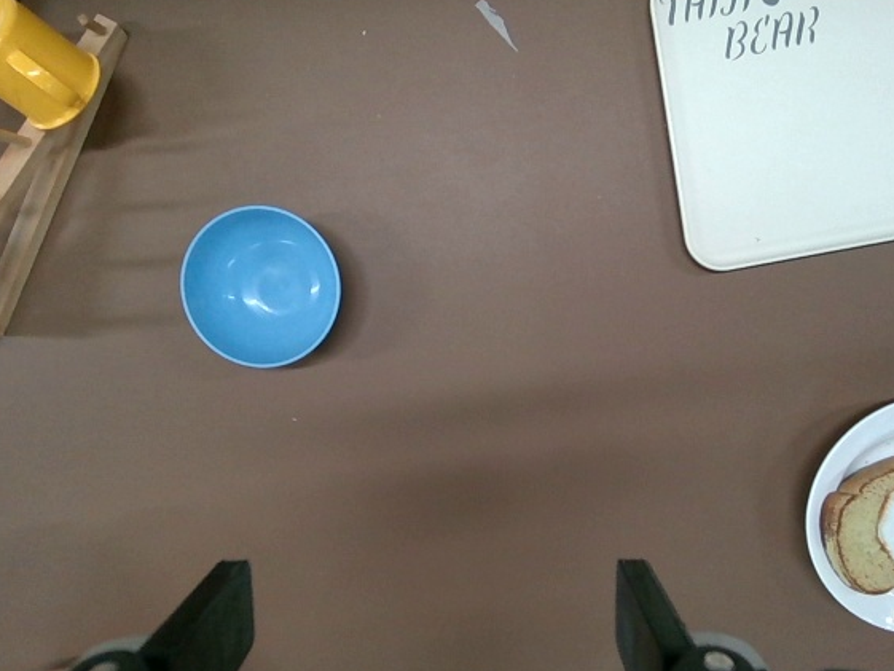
In which lateral direction, left or right, does the blue bowl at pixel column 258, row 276 sit relative to the gripper? Answer in JSON.
Answer:
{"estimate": "left"}
remaining fingertip advance to the blue bowl? (Unit: inches) Answer in JSON.
Answer:
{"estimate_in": 15.5}
In the robot's wrist image, does the tool tip move up or down to aim at the blue bowl? Answer in JSON.
Answer:
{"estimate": "up"}
